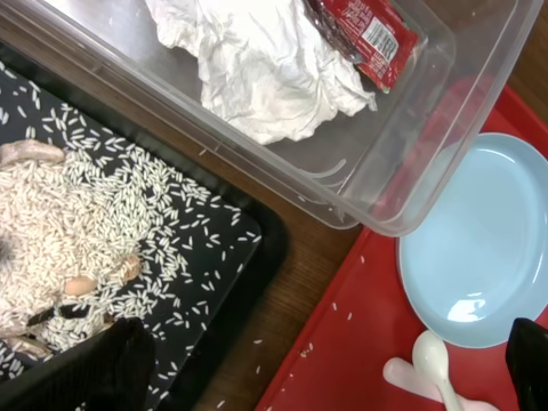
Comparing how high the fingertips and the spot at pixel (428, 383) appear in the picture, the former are higher.
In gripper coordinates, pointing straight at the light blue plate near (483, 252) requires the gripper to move down.
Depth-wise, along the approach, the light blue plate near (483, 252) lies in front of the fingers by 0.215 meters.
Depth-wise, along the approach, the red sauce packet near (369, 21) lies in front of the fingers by 0.225 meters.
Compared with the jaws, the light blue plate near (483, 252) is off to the right.
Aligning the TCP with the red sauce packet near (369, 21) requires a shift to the right.
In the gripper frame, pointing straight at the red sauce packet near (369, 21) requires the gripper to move up.
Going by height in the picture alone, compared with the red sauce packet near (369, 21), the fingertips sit lower.
